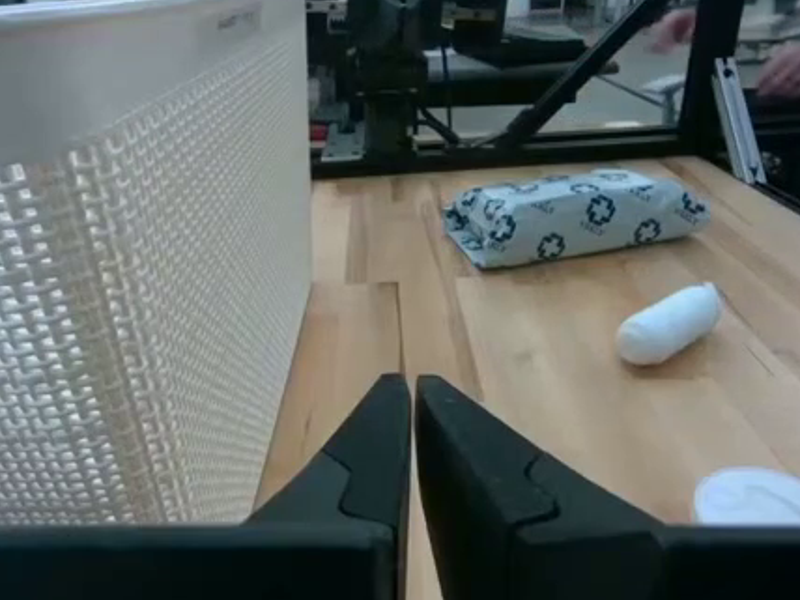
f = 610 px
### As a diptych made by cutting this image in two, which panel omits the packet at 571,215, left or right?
Left.

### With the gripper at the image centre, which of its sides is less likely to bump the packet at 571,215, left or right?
Left.

